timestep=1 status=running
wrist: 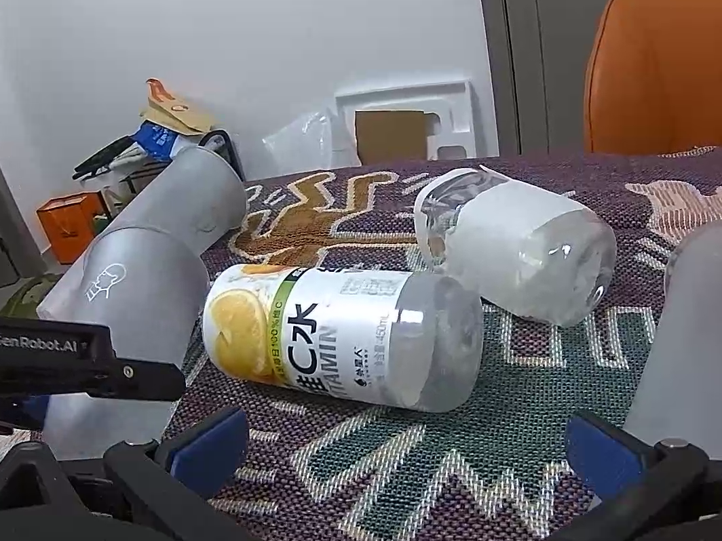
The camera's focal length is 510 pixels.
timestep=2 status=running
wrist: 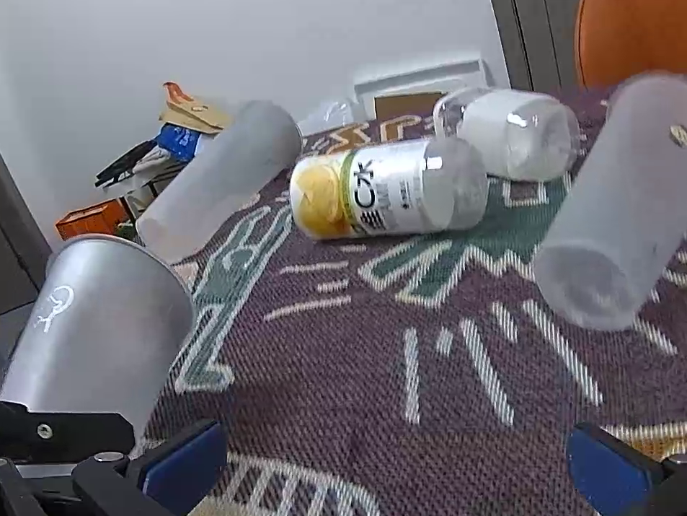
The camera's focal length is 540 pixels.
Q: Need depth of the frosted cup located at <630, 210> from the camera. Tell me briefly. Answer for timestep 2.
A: Somewhere near 227 mm.
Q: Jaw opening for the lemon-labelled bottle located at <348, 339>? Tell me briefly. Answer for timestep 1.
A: Maybe 57 mm.
